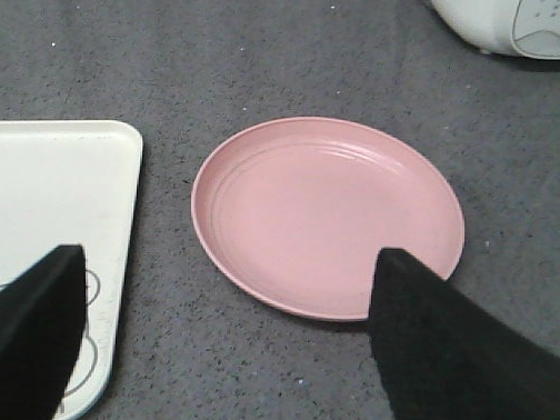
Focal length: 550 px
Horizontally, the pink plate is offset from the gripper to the right.
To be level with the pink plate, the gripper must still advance 11.5 in.
